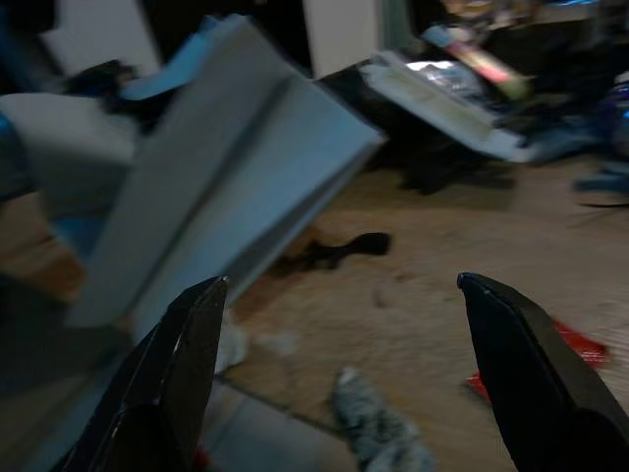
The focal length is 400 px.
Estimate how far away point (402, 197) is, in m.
0.37
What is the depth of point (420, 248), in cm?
30.5
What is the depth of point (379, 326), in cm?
25.0
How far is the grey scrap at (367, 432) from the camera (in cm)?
19.7
